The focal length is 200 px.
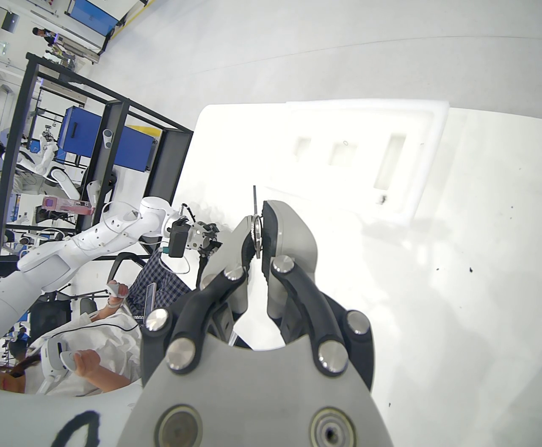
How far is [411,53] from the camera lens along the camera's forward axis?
34.54 inches

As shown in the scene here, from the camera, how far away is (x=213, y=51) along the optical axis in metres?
1.79

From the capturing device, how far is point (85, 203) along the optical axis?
103.0cm

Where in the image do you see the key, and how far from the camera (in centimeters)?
(258, 230), 11.1 centimeters

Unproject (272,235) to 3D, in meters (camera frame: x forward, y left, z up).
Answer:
(0.098, -0.003, -0.010)

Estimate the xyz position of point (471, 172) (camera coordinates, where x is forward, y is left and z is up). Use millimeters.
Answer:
(292, -325, 66)

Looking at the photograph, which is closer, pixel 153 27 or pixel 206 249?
pixel 206 249

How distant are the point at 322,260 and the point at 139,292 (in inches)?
33.88

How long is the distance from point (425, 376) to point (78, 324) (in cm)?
116.0

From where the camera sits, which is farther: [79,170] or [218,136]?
[79,170]

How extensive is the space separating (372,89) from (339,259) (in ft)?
3.25

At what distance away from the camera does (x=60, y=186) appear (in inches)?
93.12

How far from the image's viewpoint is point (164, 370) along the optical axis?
55 millimetres

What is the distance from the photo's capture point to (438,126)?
0.30 metres

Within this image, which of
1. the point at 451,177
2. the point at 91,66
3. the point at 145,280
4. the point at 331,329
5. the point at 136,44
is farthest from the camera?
the point at 91,66

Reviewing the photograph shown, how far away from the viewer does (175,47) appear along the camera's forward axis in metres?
2.27

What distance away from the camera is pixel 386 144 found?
0.34m

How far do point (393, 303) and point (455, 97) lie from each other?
962 mm
